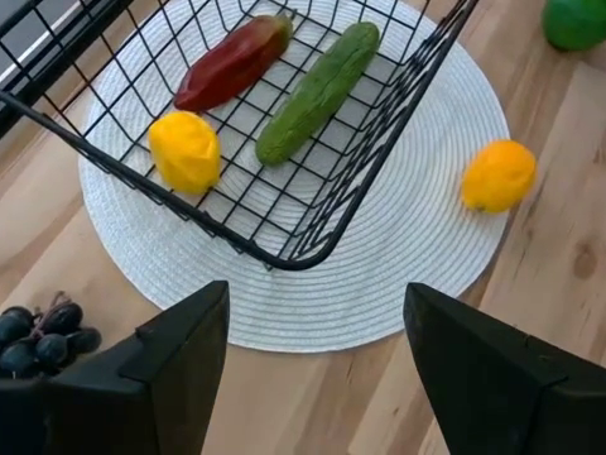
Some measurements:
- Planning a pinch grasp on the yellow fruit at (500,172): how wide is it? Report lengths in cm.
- 4.5 centimetres.
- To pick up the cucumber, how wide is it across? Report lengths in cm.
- 3.7 centimetres.
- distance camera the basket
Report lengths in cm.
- 33.0 centimetres.
